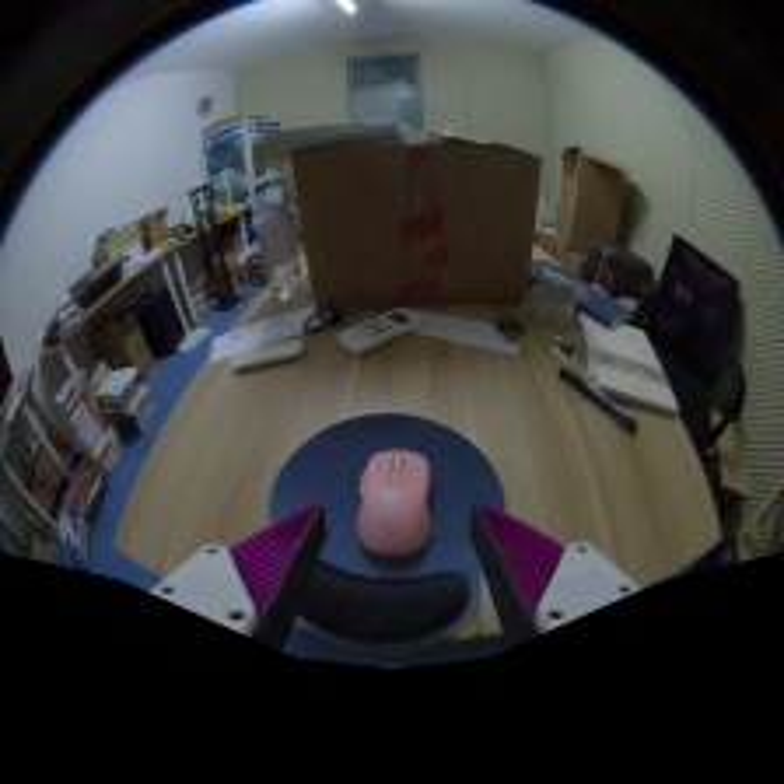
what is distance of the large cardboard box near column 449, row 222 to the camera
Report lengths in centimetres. About 44.5 centimetres from the camera.
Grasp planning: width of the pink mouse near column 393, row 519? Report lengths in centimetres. roughly 5.2 centimetres
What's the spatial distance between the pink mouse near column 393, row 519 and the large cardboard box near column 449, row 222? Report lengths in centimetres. Somewhere around 44.8 centimetres.
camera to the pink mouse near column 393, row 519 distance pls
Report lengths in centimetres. 22.9 centimetres.
